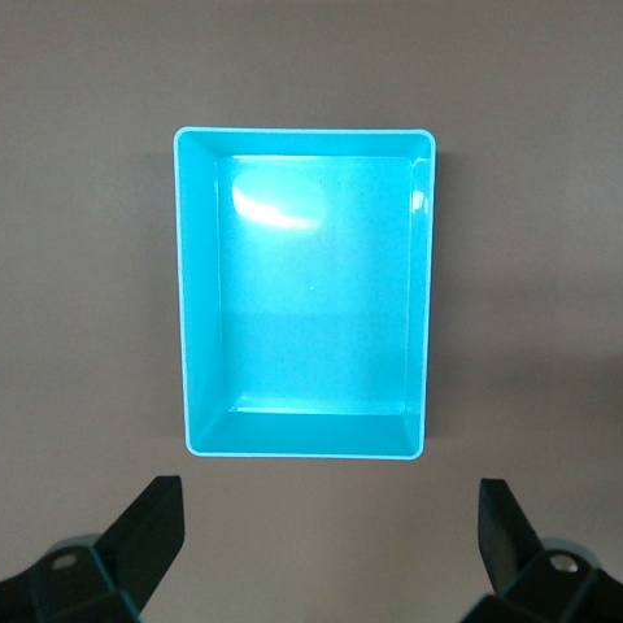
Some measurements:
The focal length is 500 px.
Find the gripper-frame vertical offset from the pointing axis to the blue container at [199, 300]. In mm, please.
Up 48 mm.
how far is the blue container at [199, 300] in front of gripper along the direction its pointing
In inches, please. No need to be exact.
14 in.
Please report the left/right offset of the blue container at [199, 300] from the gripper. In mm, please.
Left 160 mm.
